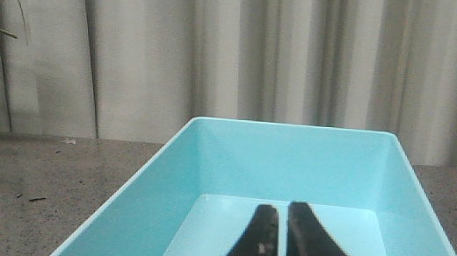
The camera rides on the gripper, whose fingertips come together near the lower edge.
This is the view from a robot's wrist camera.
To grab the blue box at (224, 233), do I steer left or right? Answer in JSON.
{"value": "left"}
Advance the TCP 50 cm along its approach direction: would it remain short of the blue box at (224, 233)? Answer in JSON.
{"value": false}
